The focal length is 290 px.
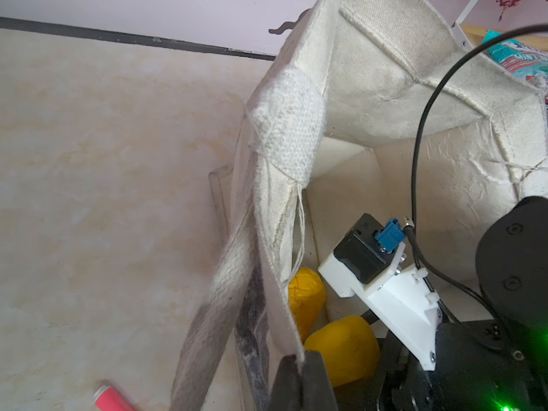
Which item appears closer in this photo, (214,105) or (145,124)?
(145,124)

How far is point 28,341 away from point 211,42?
484 mm

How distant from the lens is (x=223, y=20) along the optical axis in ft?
1.695

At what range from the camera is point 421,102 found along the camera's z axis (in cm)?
20.8

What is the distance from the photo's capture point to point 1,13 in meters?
0.476

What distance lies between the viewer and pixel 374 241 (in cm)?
18.3

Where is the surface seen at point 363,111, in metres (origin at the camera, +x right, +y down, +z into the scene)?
(0.073, -0.071, 0.231)

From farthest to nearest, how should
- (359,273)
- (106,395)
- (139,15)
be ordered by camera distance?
(139,15), (106,395), (359,273)

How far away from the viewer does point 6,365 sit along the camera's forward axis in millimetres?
284

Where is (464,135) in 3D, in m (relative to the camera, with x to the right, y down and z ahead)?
(0.151, -0.051, 0.221)

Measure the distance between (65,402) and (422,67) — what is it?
388mm

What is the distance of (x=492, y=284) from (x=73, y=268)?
1.222ft

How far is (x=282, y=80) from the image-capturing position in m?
0.116

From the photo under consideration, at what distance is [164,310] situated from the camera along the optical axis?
1.068 feet

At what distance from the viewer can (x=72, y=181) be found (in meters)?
0.373

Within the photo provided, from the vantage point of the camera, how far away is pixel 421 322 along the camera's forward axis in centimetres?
18.0

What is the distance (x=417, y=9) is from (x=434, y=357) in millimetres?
195

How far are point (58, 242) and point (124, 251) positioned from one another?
67mm

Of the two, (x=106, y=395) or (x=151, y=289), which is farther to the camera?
(x=151, y=289)

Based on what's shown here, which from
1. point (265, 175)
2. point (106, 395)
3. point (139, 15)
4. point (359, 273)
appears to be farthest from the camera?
point (139, 15)

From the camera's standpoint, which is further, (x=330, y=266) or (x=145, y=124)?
(x=145, y=124)

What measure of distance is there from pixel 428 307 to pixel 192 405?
15.1 centimetres

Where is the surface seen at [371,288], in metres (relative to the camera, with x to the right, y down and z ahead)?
(0.060, 0.047, 0.173)
